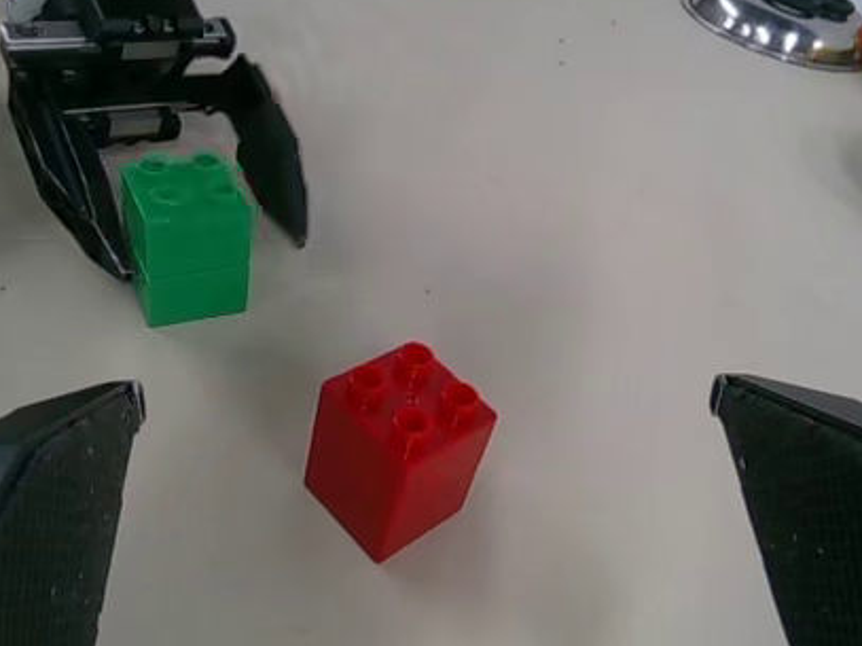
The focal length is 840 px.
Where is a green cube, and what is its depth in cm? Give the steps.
Pixel: (187, 212)
Edge pixels: (125, 223), (243, 201)
Apparent size = √((243 − 125)² + (223 − 201)²) = 120 px
Actual size ≈ 3.5 cm
Distance from the camera = focal length × actual size ÷ apparent size = 840 × 3.5 ÷ 120 = 24.5 cm
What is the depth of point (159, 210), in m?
0.231
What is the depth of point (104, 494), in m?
0.089
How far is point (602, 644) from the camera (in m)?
0.198
